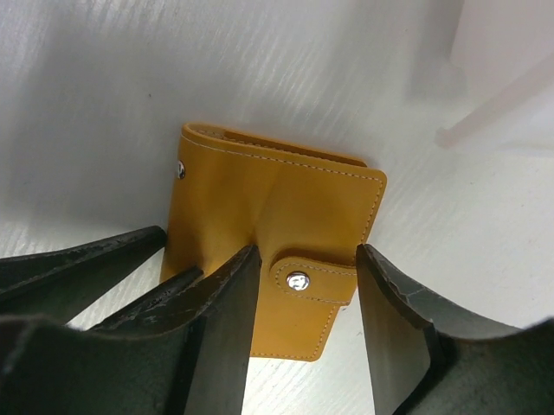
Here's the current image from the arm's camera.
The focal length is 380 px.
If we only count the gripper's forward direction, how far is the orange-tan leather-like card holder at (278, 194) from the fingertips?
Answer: 0.012 m
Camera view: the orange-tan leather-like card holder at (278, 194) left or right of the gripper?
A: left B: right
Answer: A
